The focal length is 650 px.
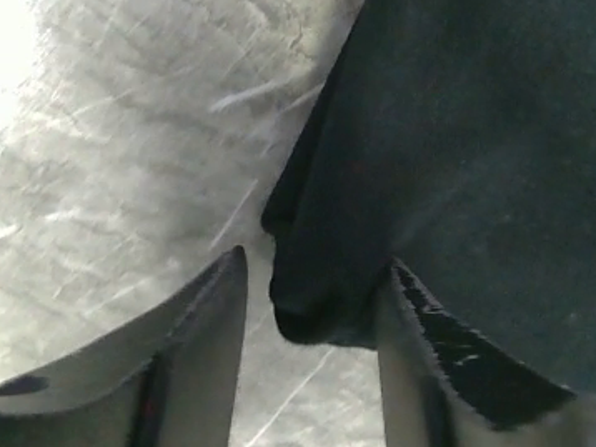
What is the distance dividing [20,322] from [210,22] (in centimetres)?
8.0

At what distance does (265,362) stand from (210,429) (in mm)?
63

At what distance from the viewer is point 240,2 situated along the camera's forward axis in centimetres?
12.9

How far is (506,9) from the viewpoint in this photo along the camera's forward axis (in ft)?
0.45

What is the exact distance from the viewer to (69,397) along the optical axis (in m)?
0.07

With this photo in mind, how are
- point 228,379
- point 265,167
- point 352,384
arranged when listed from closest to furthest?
point 228,379
point 265,167
point 352,384

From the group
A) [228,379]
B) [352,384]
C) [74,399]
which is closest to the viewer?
[74,399]

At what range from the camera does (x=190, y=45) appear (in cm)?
13.1

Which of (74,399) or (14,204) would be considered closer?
(74,399)

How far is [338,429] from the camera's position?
7.58 inches

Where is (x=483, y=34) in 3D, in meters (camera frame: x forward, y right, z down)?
(0.138, 0.040, -0.041)

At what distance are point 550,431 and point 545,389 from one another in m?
0.04

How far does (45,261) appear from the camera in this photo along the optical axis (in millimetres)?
146

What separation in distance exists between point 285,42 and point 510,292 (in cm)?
8.7

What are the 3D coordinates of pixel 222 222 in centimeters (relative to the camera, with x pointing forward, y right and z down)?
(15.2, -1.7, 0.0)

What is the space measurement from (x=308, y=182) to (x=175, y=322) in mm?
54

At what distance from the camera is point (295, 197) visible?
0.15 metres

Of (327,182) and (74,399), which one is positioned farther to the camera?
(327,182)

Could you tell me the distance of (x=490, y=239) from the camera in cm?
16.1

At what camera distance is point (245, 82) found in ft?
0.45

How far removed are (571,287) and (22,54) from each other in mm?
143

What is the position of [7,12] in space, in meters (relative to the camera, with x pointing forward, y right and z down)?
(0.121, -0.053, -0.039)
